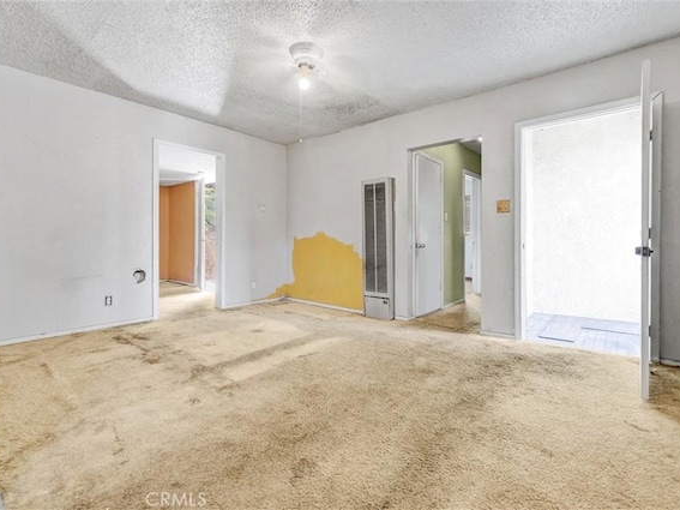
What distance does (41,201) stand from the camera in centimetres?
357

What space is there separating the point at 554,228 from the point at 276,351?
13.8 ft

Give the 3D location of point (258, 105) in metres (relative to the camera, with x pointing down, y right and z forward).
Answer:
(-1.82, -0.98, 4.17)

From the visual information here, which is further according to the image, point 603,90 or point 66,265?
point 66,265

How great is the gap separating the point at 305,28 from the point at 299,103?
4.92 feet

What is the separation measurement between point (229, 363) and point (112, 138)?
307 centimetres

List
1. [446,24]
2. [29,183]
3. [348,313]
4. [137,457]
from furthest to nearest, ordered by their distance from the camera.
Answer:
[348,313] → [29,183] → [446,24] → [137,457]

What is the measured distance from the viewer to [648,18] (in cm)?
240

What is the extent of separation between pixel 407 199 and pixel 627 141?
9.37ft

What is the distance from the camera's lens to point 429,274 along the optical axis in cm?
474

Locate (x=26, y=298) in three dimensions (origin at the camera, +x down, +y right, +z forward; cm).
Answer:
(43, -308, 347)

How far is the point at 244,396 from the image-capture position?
221cm

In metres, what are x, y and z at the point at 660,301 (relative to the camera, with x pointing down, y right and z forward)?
(0.38, 2.61, 2.68)

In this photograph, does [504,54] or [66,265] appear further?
[66,265]

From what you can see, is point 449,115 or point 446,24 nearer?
point 446,24

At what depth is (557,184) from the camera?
4735 mm

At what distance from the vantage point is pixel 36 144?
11.6 ft

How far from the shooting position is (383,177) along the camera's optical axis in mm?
4522

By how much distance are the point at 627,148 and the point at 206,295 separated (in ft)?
22.6

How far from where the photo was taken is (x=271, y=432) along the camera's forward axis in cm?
178

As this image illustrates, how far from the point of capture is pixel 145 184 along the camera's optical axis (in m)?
4.31

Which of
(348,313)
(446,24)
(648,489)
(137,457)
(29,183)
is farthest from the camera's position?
(348,313)

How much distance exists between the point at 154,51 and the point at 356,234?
3056 millimetres
